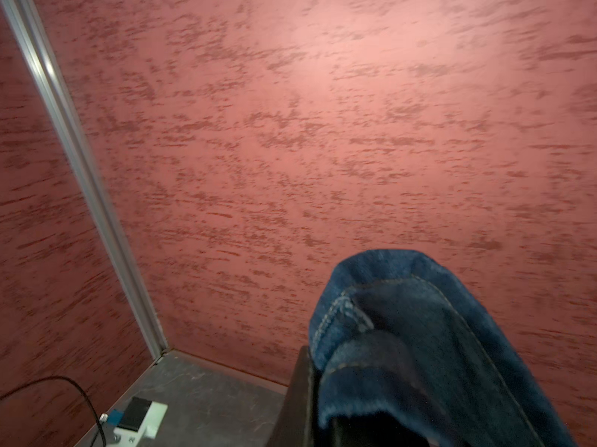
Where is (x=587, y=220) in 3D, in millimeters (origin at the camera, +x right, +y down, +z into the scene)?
(377, -3, 304)

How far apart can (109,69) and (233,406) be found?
0.764 metres

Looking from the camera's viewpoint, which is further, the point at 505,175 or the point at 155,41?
the point at 155,41

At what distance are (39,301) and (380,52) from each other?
818 millimetres

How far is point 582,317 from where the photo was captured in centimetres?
35.3

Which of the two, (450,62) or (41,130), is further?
(41,130)

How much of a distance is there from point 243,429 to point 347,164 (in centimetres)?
62.7

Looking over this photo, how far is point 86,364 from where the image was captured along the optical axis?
69.5cm

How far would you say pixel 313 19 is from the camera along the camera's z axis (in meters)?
0.331

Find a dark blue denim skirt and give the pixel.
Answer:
(407, 329)

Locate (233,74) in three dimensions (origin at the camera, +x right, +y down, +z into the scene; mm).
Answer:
(-103, -223, 405)

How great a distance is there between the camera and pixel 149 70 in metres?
0.466

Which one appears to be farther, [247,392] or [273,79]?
[247,392]

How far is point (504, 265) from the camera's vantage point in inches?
14.32

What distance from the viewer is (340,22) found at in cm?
32.0

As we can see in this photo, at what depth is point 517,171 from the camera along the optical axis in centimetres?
31.1

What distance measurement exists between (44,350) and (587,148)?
103.6cm

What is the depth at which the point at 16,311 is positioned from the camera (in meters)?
0.566
